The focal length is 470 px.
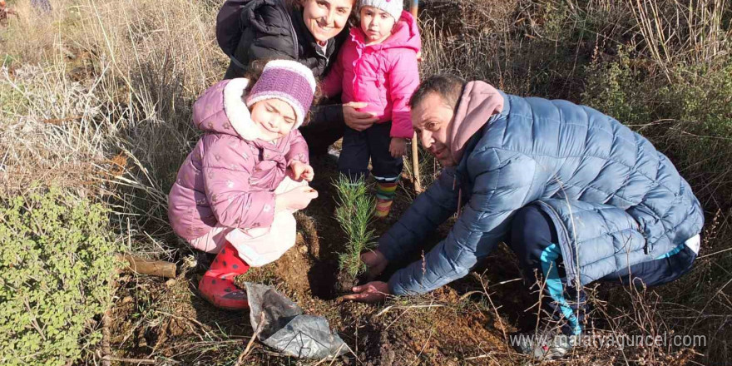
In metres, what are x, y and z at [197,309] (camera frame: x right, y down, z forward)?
(-0.92, 0.69, 2.58)

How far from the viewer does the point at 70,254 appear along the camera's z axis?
2189 millimetres

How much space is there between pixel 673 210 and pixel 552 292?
0.70 meters

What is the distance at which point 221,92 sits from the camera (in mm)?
2338

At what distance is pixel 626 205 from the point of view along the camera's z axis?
2.27 m

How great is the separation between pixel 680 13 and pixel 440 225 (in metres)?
2.85

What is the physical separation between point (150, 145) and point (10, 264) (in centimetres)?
141

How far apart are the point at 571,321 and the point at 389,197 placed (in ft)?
4.72

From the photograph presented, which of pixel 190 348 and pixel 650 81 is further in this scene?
pixel 650 81

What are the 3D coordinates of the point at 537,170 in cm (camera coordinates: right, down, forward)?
(78, -6, 215)

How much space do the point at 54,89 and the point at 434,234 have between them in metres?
2.94

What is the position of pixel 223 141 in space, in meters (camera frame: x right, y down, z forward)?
(-0.69, -0.20, 2.31)

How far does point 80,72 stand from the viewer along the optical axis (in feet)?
16.3

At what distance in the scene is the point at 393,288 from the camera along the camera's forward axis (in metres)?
2.55

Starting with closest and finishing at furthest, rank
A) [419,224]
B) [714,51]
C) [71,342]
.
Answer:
[71,342]
[419,224]
[714,51]

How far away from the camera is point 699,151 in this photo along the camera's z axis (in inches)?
122

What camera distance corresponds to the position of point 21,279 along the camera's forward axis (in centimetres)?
205

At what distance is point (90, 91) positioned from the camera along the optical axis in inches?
135

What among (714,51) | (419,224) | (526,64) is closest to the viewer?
(419,224)

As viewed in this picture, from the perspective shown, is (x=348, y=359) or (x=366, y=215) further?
(x=366, y=215)

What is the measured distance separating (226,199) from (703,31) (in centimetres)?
363

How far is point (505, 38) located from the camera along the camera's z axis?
4.43 meters

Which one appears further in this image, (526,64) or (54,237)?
(526,64)
